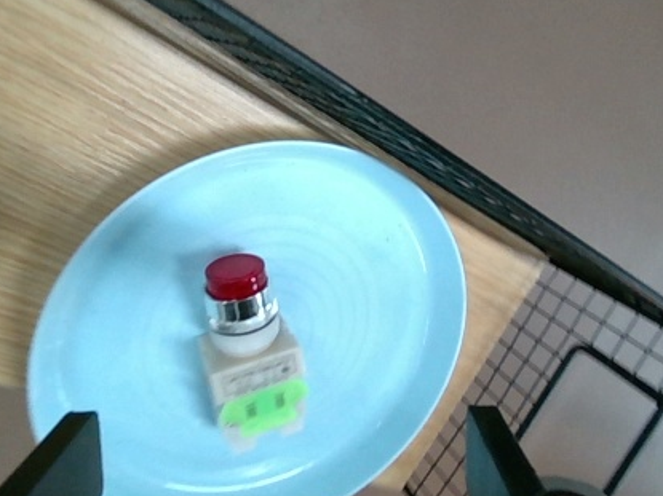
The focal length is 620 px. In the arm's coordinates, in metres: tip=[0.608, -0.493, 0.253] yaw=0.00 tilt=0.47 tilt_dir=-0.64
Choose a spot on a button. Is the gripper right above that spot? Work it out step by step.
Button: at (246, 350)
Spot straight below the gripper: (221, 293)
Gap right in the picture ≈ 0.007 m
Gap up in the picture ≈ -0.026 m
Picture right, in the arm's axes = (cos(yaw), sin(yaw)) = (cos(0.00), sin(0.00)) = (1.000, 0.000)
Picture up, in the arm's axes = (-sin(yaw), cos(yaw)) = (0.000, 1.000)
Move = gap right × picture right + gap up × picture up = 0.007 × (1.000, 0.000) + (-0.026) × (0.000, 1.000) = (0.007, -0.026) m
Goal = tip + move = (0.608, -0.493) + (0.007, -0.026) = (0.615, -0.519) m
Length of the move = √(0.007² + (-0.026)²) = 0.027 m
Lined up (within 0.02 m)? 0.027 ≥ 0.02, so no
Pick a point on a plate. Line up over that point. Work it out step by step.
Plate: at (353, 262)
Spot straight below the gripper: (221, 293)
Gap right in the picture ≈ 0.065 m
Gap up in the picture ≈ -0.013 m, after correcting for the viewing angle (in raw pixels, the point is above the landing spot)
Picture right, in the arm's axes = (cos(yaw), sin(yaw)) = (cos(0.00), sin(0.00)) = (1.000, 0.000)
Picture up, in the arm's axes = (-sin(yaw), cos(yaw)) = (0.000, 1.000)
Move = gap right × picture right + gap up × picture up = 0.065 × (1.000, 0.000) + (-0.013) × (0.000, 1.000) = (0.065, -0.013) m
Goal = tip + move = (0.608, -0.493) + (0.065, -0.013) = (0.673, -0.506) m
Length of the move = √(0.065² + (-0.013)²) = 0.066 m
Lined up to begin with (within 0.02 m)? 0.066 ≥ 0.02, so no
